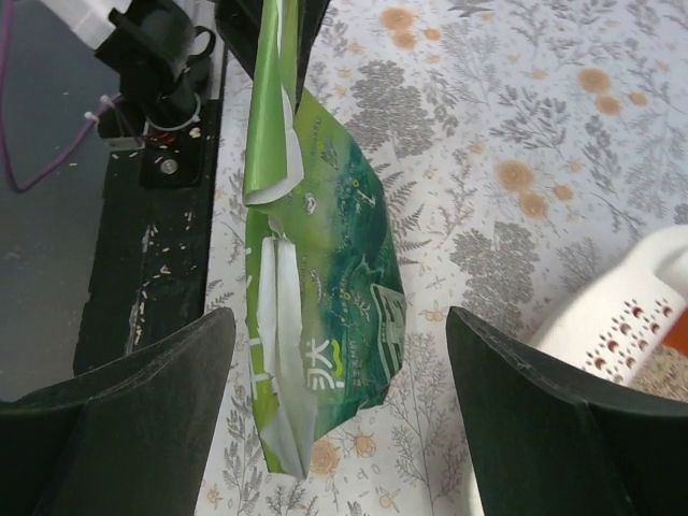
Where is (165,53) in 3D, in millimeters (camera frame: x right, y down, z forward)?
(-169, -197, 394)

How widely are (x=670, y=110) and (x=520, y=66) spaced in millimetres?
181

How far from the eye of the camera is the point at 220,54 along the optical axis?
555mm

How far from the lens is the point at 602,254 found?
16.96 inches

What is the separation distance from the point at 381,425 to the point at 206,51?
49.6 cm

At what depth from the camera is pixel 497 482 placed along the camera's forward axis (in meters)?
0.100

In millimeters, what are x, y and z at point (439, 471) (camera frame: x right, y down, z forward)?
(81, 179, 361)

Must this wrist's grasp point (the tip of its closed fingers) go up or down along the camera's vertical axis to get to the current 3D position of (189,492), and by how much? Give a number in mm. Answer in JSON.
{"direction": "down", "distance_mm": 40}

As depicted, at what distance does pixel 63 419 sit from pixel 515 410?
0.273 feet

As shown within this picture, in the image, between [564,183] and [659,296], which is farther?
[564,183]

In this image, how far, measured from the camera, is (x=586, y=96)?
1.672ft

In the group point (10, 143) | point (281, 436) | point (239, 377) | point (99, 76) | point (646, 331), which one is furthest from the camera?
point (99, 76)

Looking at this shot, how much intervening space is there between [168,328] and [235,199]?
155 mm

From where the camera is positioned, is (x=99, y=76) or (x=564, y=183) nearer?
(x=564, y=183)

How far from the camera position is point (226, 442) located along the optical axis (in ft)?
1.231

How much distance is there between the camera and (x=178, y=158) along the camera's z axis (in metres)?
0.487

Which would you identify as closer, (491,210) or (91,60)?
(491,210)

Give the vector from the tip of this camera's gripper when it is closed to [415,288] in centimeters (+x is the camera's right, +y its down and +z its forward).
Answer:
(7.3, 0.7, 27.4)

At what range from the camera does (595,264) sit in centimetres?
42.7

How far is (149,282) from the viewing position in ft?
1.434

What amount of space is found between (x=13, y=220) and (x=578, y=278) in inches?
24.17

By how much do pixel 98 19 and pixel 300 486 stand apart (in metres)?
0.438

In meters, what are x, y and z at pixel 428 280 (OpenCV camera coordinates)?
(0.085, 0.017, 0.427)

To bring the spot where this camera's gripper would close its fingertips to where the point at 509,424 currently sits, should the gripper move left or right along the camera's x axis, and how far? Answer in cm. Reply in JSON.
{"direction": "right", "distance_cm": 3.8}

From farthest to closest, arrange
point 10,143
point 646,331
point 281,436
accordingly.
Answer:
point 10,143
point 646,331
point 281,436

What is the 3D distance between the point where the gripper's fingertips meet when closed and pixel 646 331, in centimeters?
25.4

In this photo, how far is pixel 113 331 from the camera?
16.43 inches
